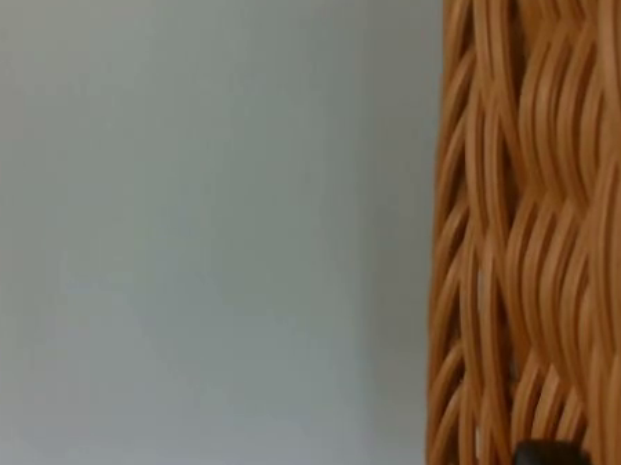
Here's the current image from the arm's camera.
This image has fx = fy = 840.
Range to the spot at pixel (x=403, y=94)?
The distance between the lens and the spot at pixel (x=403, y=94) is 33.8cm.

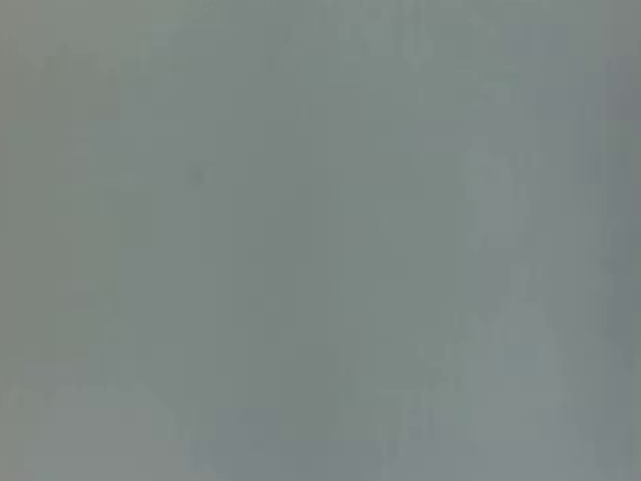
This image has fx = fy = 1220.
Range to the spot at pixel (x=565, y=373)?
The distance between the lens and the spot at pixel (x=565, y=373) is 36.1cm.

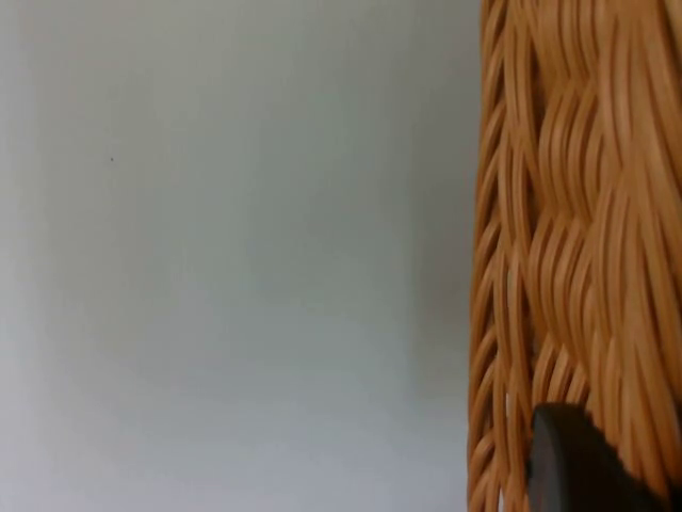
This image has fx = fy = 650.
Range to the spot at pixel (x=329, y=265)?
The distance between the lens and the spot at pixel (x=329, y=265) is 30.8cm.

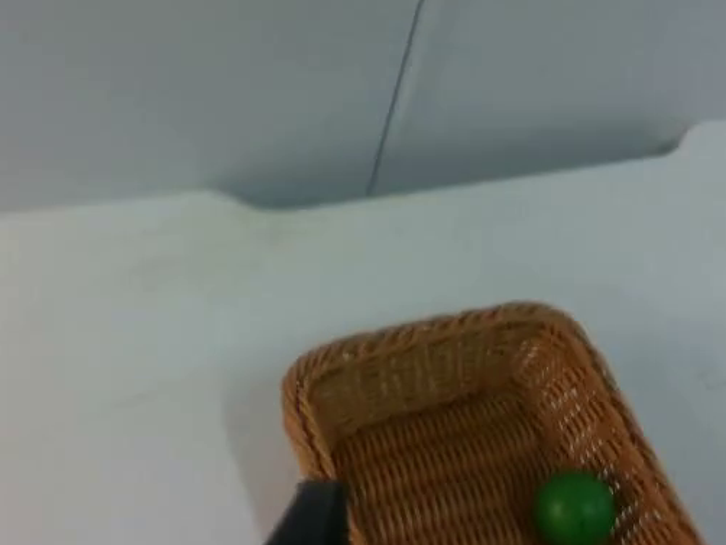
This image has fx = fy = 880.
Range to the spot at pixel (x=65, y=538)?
The distance between the lens and the spot at pixel (x=65, y=538) is 47.4cm.

